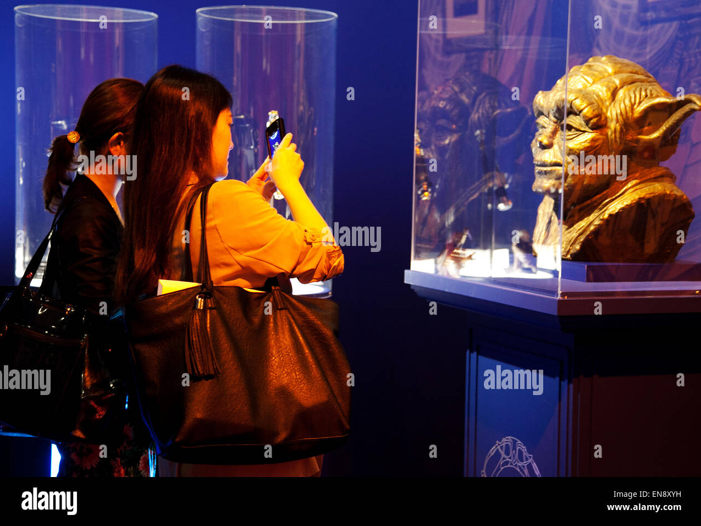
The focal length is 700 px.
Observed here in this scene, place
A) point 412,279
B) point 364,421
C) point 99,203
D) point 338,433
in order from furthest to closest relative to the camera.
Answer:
point 364,421 → point 412,279 → point 99,203 → point 338,433

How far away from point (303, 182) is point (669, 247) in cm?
141

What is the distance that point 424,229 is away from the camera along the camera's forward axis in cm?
276

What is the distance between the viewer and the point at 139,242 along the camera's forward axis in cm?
144

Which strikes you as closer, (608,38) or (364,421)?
(608,38)

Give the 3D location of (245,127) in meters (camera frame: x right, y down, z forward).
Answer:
(-0.42, -0.54, 2.80)

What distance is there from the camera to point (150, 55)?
2.86m

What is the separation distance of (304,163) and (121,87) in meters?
1.16

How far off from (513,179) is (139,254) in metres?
1.29

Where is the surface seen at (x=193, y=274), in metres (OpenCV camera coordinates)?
(-0.32, 0.02, 1.40)

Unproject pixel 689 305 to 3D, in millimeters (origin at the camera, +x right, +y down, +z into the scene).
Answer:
(949, 119, 1946)

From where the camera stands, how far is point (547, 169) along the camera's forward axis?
2.08m

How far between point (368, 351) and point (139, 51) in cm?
176

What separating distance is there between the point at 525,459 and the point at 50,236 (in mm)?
1534

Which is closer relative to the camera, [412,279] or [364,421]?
[412,279]

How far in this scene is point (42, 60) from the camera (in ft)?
8.83

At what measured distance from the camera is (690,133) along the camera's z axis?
7.47 feet

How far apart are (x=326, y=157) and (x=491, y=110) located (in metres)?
0.77

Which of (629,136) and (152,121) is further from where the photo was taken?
(629,136)

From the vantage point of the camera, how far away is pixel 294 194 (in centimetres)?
149

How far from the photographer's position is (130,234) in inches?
57.6

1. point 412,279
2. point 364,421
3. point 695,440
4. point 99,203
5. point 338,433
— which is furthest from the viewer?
point 364,421

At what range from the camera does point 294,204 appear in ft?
4.84
